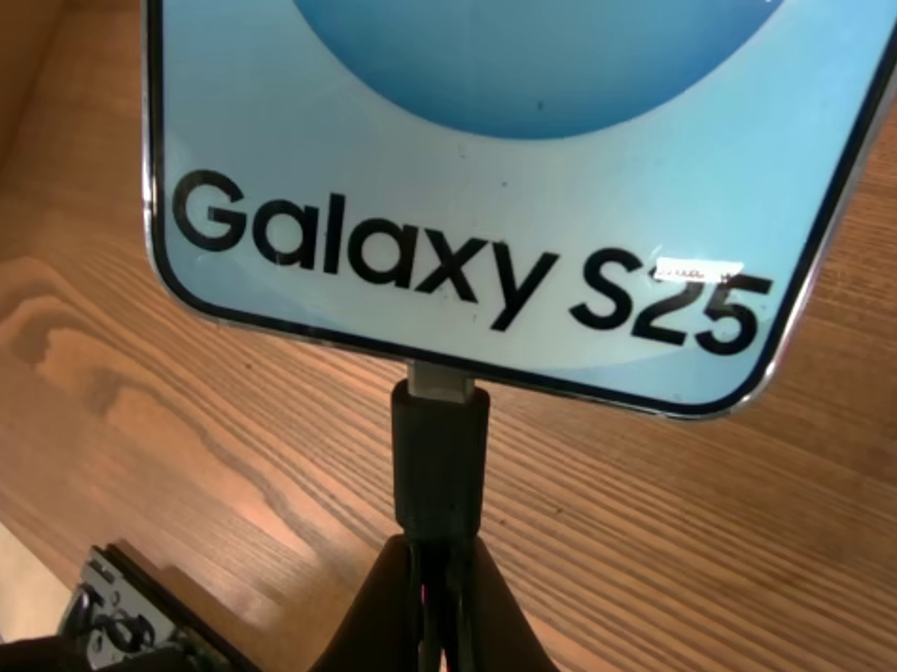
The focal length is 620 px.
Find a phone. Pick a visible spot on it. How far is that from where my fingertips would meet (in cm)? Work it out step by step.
Where the fingertips would meet: pixel (435, 564), depth ≈ 9.5 cm
Phone: pixel (511, 190), depth ≈ 6.1 cm
Ahead = object depth - fingertip depth = 6.1 - 9.5 = -3.4 cm
Right of the fingertips ≈ 0.8 cm
Down from the fingertips ≈ -5.0 cm
Distance = sqrt(ahead^2 + right^2 + down^2) = sqrt((-3.4)^2 + 0.8^2 + (-5.0)^2) = 6.1 cm
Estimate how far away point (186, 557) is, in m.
0.469
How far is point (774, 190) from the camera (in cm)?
5.7
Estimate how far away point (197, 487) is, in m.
0.476
